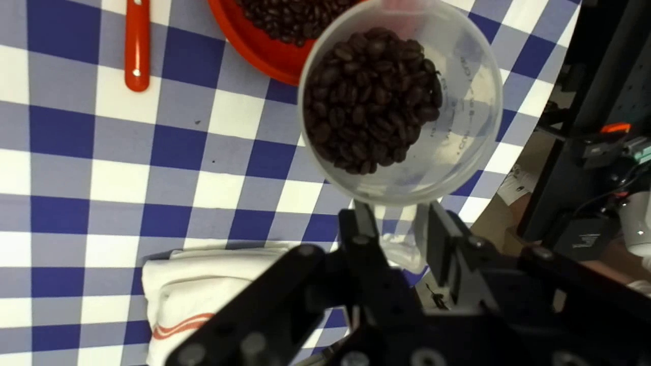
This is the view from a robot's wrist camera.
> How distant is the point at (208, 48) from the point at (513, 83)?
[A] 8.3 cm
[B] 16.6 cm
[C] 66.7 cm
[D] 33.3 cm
[D] 33.3 cm
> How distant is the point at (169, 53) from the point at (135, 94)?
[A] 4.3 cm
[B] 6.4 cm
[A] 4.3 cm
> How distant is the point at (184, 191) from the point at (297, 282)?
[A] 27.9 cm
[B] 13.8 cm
[A] 27.9 cm
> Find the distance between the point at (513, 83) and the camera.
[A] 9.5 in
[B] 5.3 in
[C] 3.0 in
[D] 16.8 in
[D] 16.8 in
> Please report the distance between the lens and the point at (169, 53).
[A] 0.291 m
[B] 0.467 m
[A] 0.291 m
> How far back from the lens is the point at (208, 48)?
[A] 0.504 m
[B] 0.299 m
[B] 0.299 m
